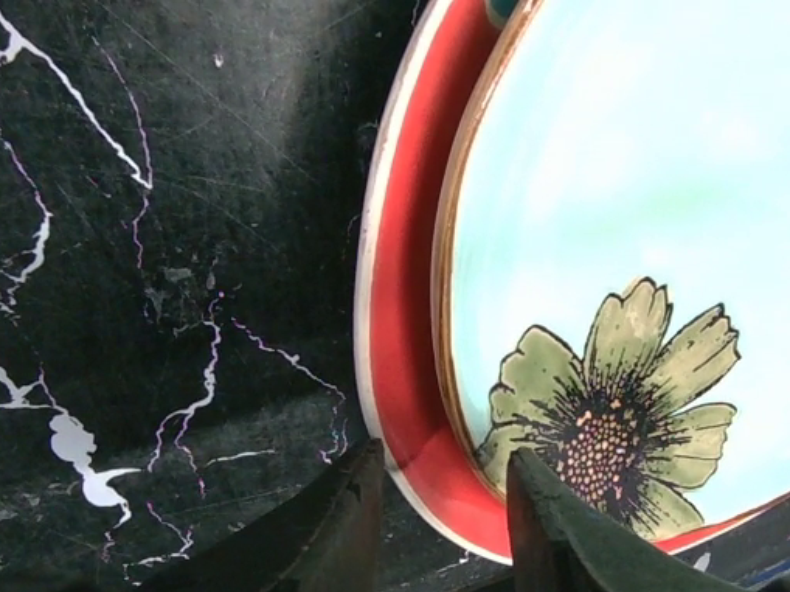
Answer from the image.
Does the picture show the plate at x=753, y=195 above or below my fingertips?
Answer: Above.
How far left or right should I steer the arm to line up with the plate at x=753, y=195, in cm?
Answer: 7.6 centimetres right.
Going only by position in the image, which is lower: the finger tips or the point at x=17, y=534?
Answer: The point at x=17, y=534.
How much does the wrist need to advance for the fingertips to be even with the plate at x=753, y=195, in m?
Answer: 0.057 metres.
